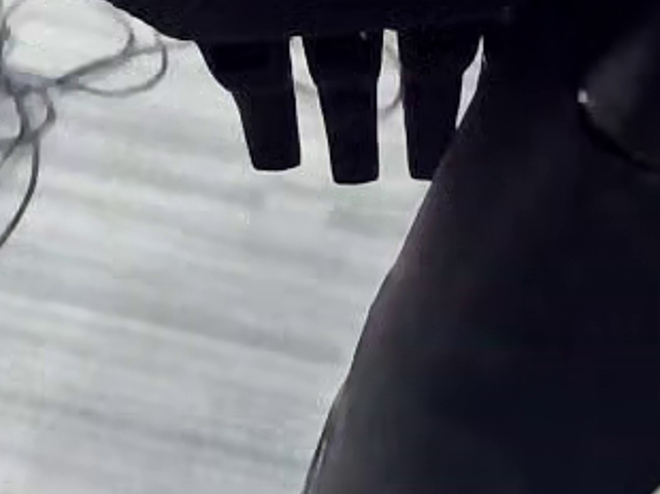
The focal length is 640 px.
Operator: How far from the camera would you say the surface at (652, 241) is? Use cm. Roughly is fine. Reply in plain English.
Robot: In this image, the depth of the surface at (652, 241) is roughly 6 cm.
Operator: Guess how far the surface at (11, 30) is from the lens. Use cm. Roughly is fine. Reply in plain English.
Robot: In this image, the depth of the surface at (11, 30) is roughly 100 cm.
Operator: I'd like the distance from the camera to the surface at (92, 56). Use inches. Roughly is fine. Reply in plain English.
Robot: The estimated depth of the surface at (92, 56) from the camera is 39 in.
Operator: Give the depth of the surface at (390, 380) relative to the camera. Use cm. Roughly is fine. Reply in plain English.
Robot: The surface at (390, 380) is at a depth of 8 cm.
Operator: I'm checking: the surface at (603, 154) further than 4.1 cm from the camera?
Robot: Yes
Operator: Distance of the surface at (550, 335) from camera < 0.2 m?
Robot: Yes
